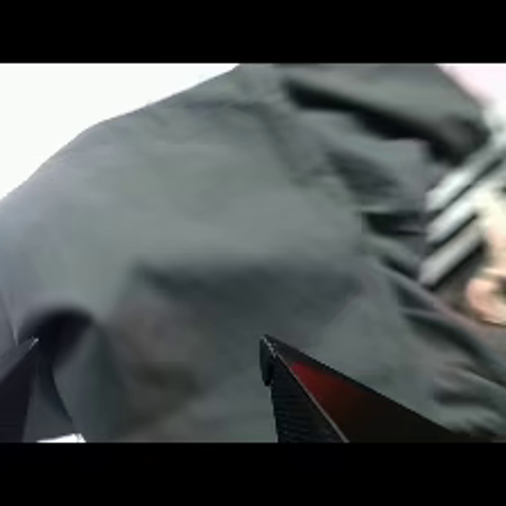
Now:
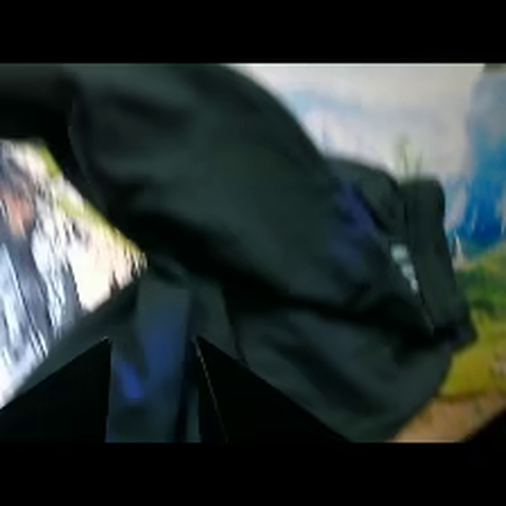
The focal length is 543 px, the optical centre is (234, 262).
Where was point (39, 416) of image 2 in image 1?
on the gripper
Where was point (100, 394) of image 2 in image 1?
on the gripper
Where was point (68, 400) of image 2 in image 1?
on the gripper
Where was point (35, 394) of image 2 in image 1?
on the gripper
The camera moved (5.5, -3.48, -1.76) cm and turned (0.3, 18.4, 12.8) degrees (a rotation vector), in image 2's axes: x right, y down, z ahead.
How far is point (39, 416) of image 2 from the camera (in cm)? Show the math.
In image 1: it moves with the camera, so can't triangulate
Depth ≈ 10.5 cm
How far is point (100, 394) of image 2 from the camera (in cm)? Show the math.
In image 1: it moves with the camera, so can't triangulate
Depth ≈ 13.9 cm
